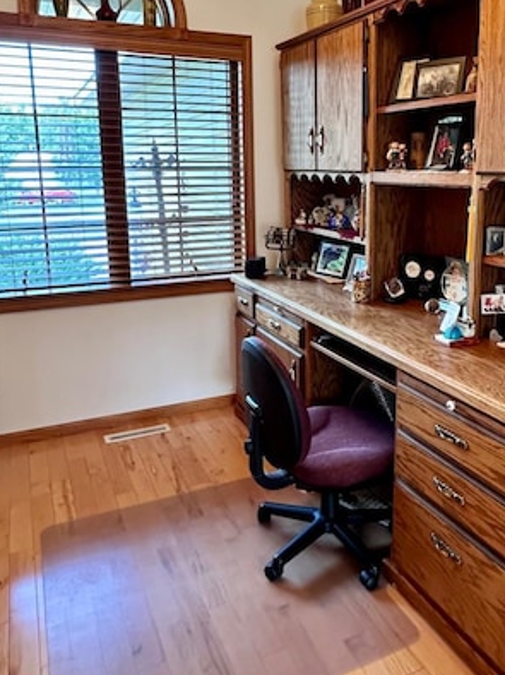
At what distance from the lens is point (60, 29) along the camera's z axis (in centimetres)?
283

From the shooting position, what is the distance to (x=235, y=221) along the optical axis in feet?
11.3

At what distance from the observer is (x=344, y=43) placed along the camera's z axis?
2519 millimetres

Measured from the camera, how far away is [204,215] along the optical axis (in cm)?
337

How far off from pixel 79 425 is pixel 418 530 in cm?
211

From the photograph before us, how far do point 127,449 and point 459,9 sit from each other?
2634 millimetres

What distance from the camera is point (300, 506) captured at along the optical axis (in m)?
2.53

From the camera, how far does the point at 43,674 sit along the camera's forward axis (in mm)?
1908

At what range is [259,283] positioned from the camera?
3.13 m

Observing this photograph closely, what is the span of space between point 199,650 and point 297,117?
2497 mm

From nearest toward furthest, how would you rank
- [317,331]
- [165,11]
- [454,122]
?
[454,122] → [317,331] → [165,11]

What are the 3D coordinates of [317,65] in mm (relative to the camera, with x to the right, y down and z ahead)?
(337, -1380, 2773)

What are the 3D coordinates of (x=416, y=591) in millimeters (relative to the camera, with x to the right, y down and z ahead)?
(560, 827, 1988)

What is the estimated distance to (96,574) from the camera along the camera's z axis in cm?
232

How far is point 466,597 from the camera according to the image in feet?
5.70

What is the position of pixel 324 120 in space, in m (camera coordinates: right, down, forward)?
(0.37, -1.10, 2.79)

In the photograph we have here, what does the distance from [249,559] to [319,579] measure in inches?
11.3

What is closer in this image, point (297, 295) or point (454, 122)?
point (454, 122)

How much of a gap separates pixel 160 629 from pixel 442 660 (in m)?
0.90

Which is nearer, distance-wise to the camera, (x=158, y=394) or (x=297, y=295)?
(x=297, y=295)

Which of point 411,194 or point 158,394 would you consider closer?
point 411,194

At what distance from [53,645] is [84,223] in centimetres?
197

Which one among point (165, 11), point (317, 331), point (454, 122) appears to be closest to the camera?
point (454, 122)
